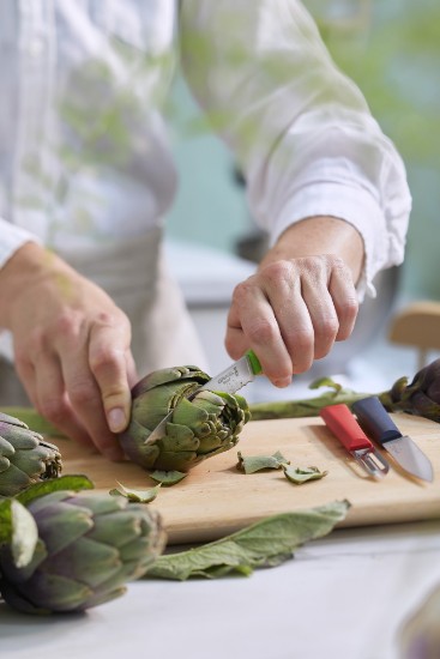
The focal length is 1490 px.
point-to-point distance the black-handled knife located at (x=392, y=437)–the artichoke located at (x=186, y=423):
0.16 meters
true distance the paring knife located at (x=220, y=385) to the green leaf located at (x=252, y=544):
0.19 meters
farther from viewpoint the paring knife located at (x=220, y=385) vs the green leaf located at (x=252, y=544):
the paring knife
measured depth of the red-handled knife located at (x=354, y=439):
1.12 meters
